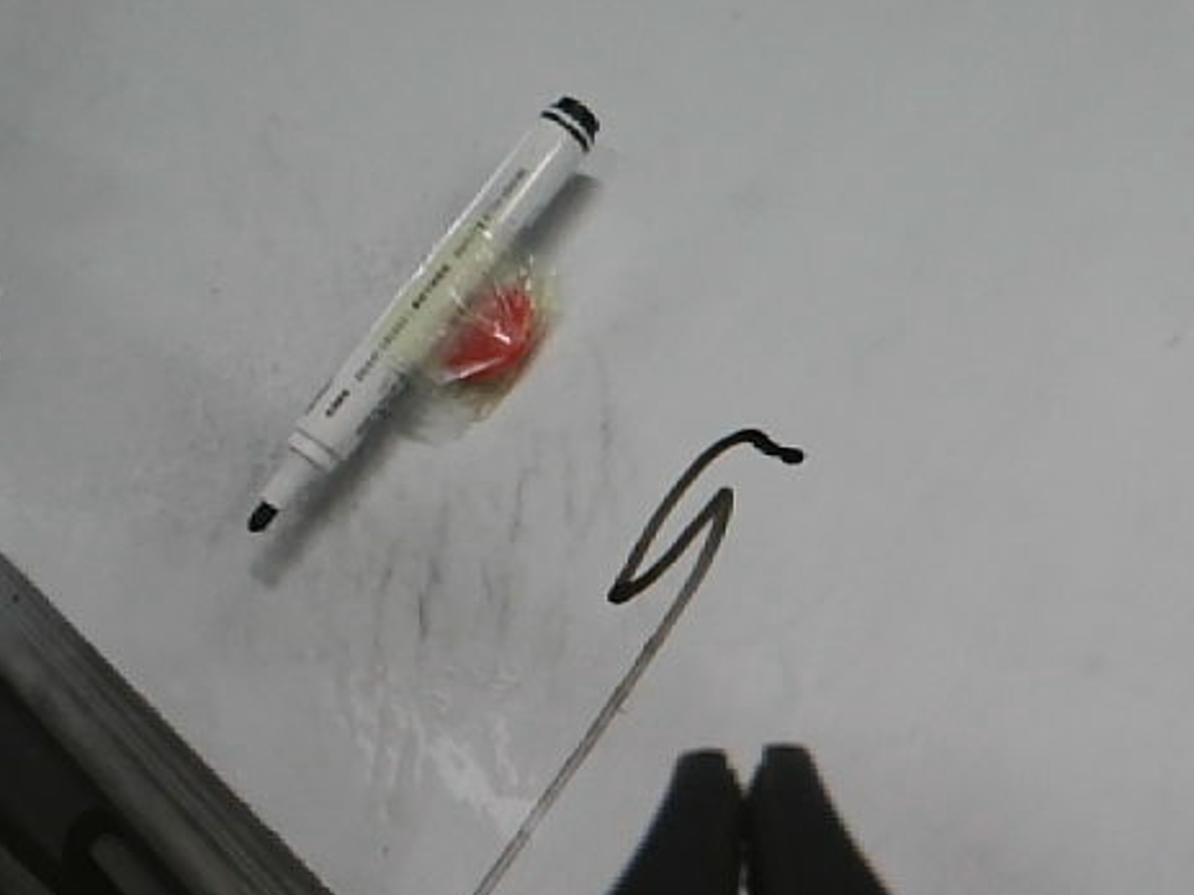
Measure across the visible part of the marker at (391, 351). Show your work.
Actual span ≈ 14.7 cm
Opposite edges: (250, 530), (586, 107)
Span in the image = √((586 - 250)² + (530 - 107)²) = 540 px
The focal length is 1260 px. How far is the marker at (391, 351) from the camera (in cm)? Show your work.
Distance from the camera = focal length × actual span / span in the image = 1260 × 14.7 / 540 = 34.3 cm
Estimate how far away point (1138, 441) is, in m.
0.272
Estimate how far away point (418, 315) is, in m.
0.337
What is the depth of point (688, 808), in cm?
9.8
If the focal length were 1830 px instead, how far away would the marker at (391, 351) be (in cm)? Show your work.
Distance from the camera = focal length × actual span / span in the image = 1830 × 14.7 / 540 = 49.8 cm
